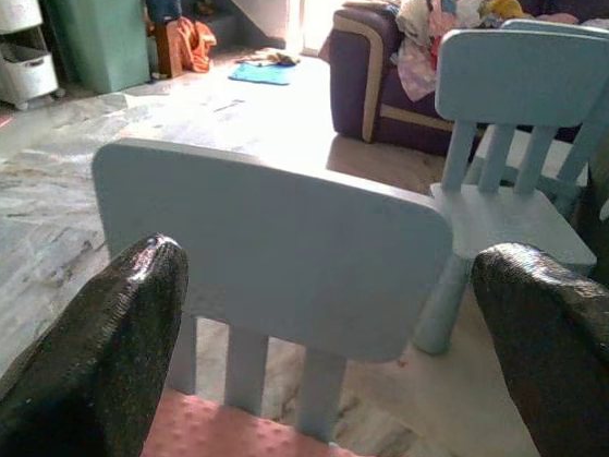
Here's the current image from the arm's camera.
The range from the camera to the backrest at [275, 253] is 41.9 centimeters.
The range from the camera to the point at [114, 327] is 6.6 centimeters.
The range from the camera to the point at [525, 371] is 8.6 centimeters.
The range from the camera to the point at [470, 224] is 97.4 centimeters.
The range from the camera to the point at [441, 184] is 110.1 centimeters.
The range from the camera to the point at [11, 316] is 108.2 centimeters.
